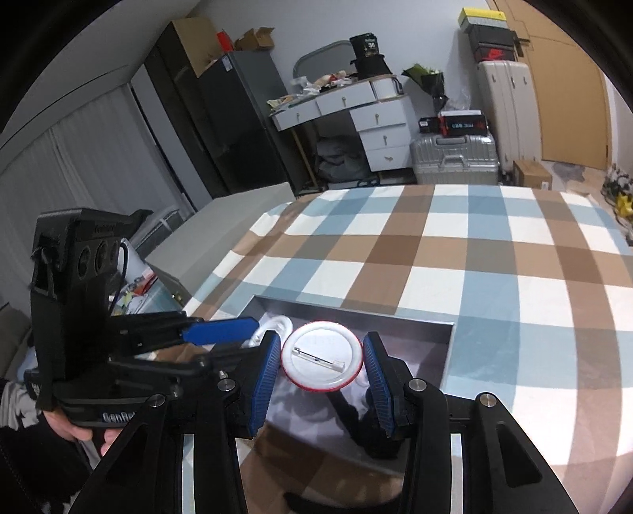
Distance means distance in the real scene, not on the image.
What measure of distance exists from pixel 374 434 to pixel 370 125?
157.7cm

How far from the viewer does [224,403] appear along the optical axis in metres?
0.07

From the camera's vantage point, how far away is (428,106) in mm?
1309

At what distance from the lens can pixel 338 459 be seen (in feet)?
0.47

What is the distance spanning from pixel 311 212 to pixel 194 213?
10.000ft

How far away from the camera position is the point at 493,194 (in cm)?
32.0

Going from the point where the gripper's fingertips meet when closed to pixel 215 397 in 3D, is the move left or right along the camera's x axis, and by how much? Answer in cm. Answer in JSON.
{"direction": "left", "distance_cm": 3.7}

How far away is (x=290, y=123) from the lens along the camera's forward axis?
59.65 inches

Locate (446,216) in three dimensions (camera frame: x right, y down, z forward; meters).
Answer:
(0.182, -0.086, 0.321)

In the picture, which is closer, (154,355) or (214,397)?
(214,397)

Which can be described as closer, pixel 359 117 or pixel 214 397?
pixel 214 397

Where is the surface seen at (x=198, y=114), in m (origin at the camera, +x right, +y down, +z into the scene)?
(-1.220, -1.567, 1.769)

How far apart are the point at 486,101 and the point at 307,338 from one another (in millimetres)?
1646

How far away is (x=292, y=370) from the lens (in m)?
0.11

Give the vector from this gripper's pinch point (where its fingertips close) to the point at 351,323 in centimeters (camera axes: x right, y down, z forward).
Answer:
(2.1, 0.1, 5.4)

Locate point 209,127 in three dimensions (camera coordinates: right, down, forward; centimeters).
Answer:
(-108.6, -141.2, 184.8)

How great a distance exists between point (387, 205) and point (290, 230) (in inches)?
7.24

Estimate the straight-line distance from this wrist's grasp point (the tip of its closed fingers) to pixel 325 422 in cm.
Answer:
9.2

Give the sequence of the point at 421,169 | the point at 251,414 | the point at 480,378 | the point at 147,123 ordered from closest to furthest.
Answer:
the point at 251,414, the point at 480,378, the point at 421,169, the point at 147,123

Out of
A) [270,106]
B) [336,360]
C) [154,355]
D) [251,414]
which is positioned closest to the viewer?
[251,414]

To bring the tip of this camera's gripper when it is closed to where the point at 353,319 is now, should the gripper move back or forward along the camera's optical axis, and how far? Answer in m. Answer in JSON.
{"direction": "forward", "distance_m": 0.049}

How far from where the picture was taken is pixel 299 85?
137.2 cm

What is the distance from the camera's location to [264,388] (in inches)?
3.29

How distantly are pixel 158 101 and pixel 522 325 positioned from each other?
10.928 ft

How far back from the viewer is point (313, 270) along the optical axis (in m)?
0.34

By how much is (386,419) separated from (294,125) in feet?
6.07
